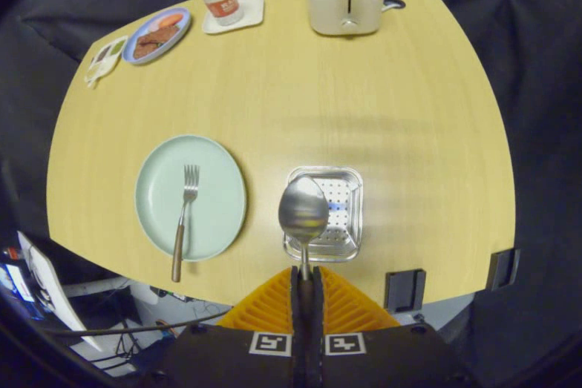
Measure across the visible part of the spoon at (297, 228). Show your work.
True size ~ 3.0 cm
Endpoints: (282, 228), (325, 228)
Size in pixels = 325 - 282 = 43 px
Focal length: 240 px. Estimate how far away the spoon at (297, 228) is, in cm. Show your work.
Distance from the camera = focal length * true size / size in pixels = 240 * 3.0 / 43 = 16.7 cm
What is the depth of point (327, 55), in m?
0.37
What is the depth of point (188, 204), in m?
0.33
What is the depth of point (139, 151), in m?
0.36
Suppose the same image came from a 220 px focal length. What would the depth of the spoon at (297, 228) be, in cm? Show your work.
Distance from the camera = focal length * true size / size in pixels = 220 * 3.0 / 43 = 15.3 cm
